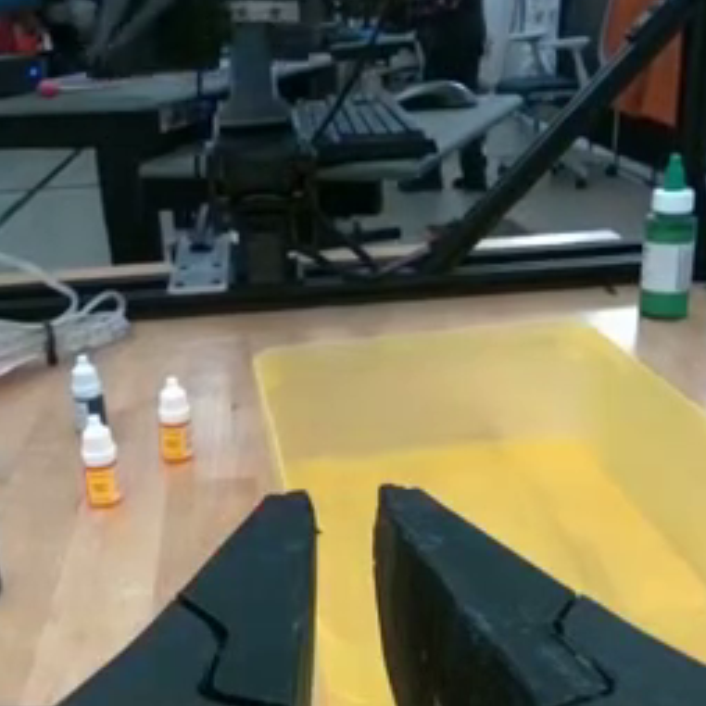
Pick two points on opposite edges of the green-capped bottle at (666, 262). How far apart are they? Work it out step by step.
True span ≈ 11.7 cm
Endpoints: (661, 319), (678, 158)
Span in the image = √((678 − 661)² + (319 − 158)²) = 162 px
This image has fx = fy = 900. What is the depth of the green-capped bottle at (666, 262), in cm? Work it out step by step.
Distance from the camera = focal length × true span ÷ span in the image = 900 × 11.7 ÷ 162 = 65.0 cm
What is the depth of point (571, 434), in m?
0.512
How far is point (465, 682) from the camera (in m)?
0.074
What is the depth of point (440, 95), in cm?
136.4
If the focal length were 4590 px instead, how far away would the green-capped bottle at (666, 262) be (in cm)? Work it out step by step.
Distance from the camera = focal length × true span ÷ span in the image = 4590 × 11.7 ÷ 162 = 331.5 cm
